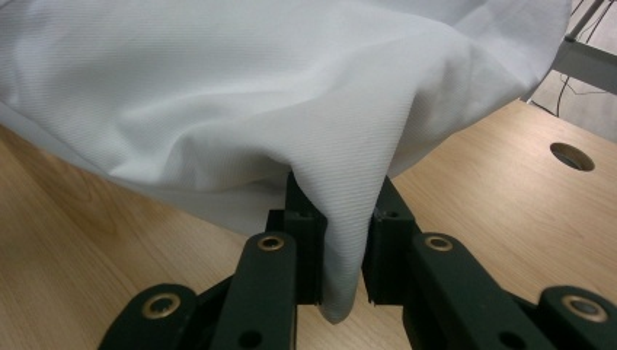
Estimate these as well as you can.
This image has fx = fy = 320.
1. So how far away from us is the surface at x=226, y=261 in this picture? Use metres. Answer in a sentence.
The distance between the camera and the surface at x=226, y=261 comes out to 0.223 meters.
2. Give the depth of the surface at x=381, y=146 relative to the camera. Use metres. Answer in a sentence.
In this image, the depth of the surface at x=381, y=146 is roughly 0.081 meters.
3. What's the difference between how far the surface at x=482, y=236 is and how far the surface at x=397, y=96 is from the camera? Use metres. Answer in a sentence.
The surface at x=482, y=236 is more remote from the camera than the surface at x=397, y=96 by 0.187 meters.
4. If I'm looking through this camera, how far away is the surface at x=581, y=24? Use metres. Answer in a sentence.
As far as I can tell, the surface at x=581, y=24 is 1.378 meters from the camera.
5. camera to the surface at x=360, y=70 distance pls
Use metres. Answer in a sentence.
From where the picture was taken, the surface at x=360, y=70 is about 0.098 meters away.
